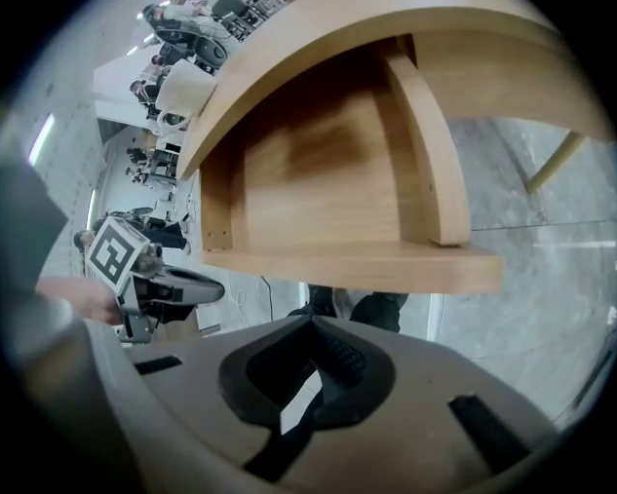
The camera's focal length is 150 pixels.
how far away is the surface at (389,181) from the camera in this shot
Answer in centimeters.
=> 13.5 centimeters
how far away is the surface at (219,219) from the camera in this shot
Answer in centimeters.
=> 27.8 centimeters
how far away is the surface at (391,183) from the camera in this shot
Answer in centimeters.
=> 13.4 centimeters
how far away is the surface at (341,213) from the camera in this shot
Answer in centimeters.
=> 16.8 centimeters
